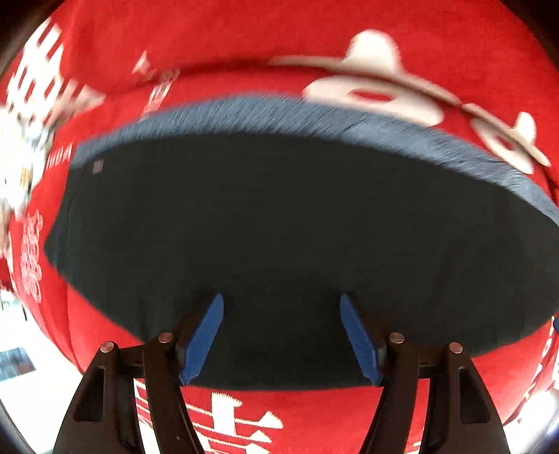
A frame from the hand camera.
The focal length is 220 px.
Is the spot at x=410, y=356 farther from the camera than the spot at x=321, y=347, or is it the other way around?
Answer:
The spot at x=321, y=347.
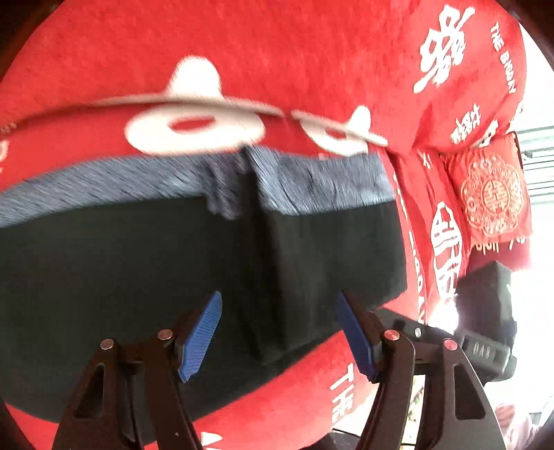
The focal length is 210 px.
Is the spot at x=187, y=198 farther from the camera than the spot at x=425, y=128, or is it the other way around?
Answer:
The spot at x=425, y=128.
